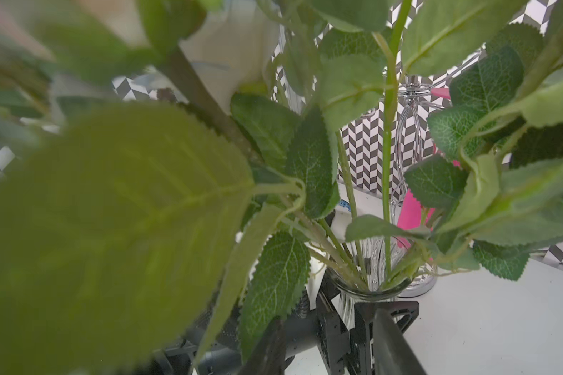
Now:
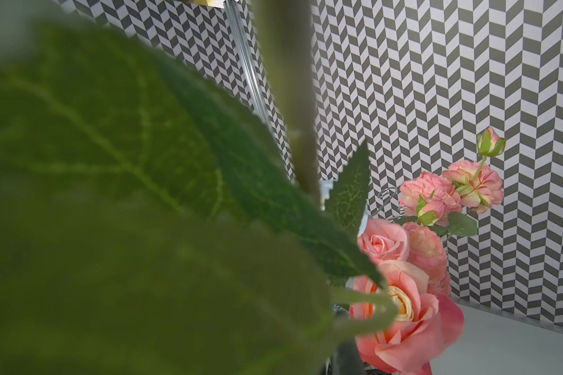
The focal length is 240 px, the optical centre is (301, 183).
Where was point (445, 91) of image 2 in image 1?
out of view
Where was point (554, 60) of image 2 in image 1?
out of view
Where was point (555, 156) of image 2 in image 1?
out of view
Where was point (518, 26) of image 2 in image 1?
out of view
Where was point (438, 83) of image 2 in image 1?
out of view
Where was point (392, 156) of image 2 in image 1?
hidden
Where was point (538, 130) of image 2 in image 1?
out of view
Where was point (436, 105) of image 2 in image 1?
out of view
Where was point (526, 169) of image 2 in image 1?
out of view
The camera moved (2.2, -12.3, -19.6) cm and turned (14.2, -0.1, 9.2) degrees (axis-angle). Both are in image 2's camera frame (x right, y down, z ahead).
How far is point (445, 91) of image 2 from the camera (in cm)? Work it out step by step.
Match in image 1: out of view, so can't triangulate
Depth ≈ 52.7 cm
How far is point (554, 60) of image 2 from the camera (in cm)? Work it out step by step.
Match in image 1: out of view, so can't triangulate
Depth ≈ 40.4 cm
